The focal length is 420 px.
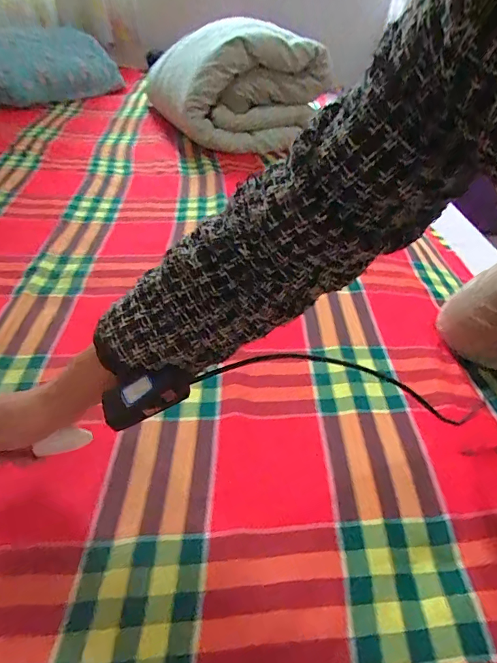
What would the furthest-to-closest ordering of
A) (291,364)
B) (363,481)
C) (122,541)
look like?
(291,364) > (363,481) > (122,541)

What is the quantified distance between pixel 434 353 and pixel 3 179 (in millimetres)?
1088

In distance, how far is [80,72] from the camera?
2165mm

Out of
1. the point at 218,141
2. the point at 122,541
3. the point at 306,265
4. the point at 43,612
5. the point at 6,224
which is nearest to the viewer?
the point at 306,265

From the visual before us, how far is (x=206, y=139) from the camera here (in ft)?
3.779

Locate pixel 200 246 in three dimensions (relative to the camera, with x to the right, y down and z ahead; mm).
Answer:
(-37, -66, 323)

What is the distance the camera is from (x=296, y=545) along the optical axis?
15.59 inches

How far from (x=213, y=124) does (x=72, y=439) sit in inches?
38.88

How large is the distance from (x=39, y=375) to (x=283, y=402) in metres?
0.331

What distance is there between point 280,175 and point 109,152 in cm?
113.6

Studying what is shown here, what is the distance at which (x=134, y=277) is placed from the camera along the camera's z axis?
75.1 centimetres

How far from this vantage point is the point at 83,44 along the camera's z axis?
1992mm

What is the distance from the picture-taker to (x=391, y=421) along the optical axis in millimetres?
510

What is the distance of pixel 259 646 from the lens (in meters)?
0.337

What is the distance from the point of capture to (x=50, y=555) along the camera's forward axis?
1.277ft

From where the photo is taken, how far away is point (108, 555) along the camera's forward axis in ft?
1.270

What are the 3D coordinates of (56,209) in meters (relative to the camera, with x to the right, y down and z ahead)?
(-0.451, -0.286, 0.982)

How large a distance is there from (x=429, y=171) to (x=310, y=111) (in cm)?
112.8

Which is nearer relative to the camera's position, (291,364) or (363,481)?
(363,481)

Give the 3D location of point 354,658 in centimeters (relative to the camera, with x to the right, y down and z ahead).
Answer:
(8.5, 26.2, 33.4)

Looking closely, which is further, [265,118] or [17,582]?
[265,118]

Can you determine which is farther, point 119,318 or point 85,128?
point 85,128

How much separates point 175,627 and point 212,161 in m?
1.049
